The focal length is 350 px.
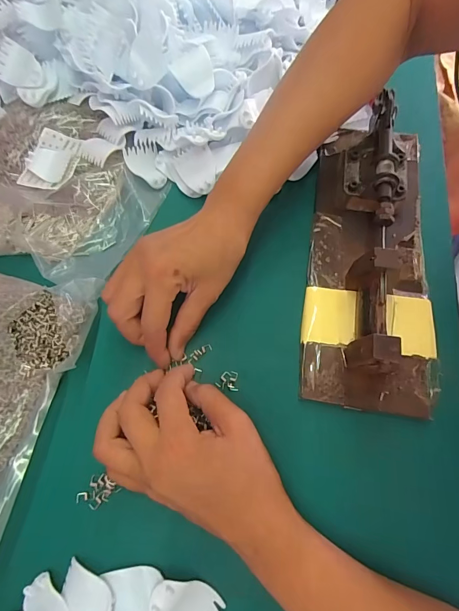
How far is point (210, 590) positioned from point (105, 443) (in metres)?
0.13

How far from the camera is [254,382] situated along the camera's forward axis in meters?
0.29

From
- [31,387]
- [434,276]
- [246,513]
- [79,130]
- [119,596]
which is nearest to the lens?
[246,513]

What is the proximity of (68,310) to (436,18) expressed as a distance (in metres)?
0.36

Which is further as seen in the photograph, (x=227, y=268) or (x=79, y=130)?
(x=79, y=130)

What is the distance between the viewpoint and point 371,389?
0.28 m

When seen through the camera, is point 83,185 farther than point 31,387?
Yes

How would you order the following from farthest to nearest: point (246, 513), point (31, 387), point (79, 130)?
point (79, 130) → point (31, 387) → point (246, 513)

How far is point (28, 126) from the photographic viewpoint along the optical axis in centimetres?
37.2

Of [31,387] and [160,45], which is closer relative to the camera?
[31,387]

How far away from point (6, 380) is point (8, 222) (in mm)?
162

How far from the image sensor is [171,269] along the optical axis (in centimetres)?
25.0

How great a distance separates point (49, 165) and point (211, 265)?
0.22m

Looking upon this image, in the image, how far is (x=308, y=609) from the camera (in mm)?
209

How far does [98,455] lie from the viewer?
0.24m

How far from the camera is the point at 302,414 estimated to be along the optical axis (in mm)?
285

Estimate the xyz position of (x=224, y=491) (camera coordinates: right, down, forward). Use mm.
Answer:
(-3, 114, 214)

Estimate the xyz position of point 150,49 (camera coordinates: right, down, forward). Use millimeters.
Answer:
(-73, -236, 323)

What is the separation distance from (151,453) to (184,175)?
0.26 metres

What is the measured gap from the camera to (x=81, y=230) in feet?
1.13

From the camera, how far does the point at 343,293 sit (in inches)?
12.05

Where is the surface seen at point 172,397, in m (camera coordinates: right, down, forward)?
(-0.040, 0.065, 0.246)

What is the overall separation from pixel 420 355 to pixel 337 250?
0.11 metres
